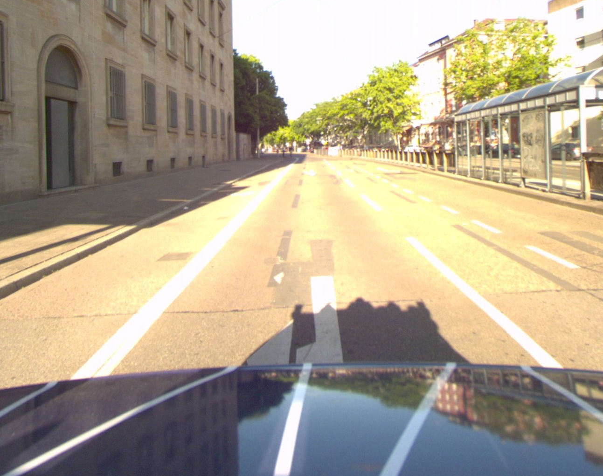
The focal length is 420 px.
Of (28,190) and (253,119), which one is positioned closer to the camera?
(28,190)

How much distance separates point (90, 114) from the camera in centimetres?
1379

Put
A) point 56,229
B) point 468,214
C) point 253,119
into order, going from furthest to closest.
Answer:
point 253,119, point 468,214, point 56,229

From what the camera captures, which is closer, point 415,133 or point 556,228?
point 556,228

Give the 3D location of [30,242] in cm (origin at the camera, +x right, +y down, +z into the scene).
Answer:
(-468, 3, 757)

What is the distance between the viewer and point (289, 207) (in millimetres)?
11583

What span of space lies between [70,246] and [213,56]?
2786 cm

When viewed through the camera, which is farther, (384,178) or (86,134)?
(384,178)

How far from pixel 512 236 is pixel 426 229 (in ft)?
5.00

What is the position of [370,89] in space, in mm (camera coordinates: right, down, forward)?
(10339, -22409, 61090)

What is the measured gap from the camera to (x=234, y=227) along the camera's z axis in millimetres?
9148

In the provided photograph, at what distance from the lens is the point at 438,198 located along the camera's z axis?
482 inches

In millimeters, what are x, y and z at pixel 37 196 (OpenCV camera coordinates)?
(-7125, -1161, 11564)

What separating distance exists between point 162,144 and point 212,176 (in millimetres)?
2961

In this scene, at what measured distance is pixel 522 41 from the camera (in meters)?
37.2

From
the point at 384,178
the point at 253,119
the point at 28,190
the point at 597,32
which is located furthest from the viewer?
the point at 253,119

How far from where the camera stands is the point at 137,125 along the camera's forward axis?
1773 cm

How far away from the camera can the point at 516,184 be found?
551 inches

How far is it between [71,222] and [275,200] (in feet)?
18.8

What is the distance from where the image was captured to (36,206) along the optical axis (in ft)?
36.7

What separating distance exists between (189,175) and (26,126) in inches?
428

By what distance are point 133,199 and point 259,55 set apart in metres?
51.9

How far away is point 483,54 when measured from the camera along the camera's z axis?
36543mm
